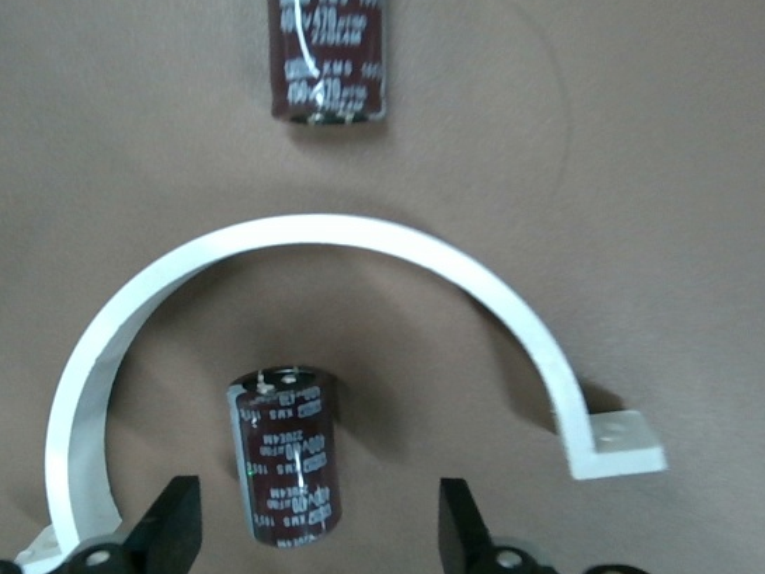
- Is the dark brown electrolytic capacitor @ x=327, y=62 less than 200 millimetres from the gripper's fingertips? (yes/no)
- yes
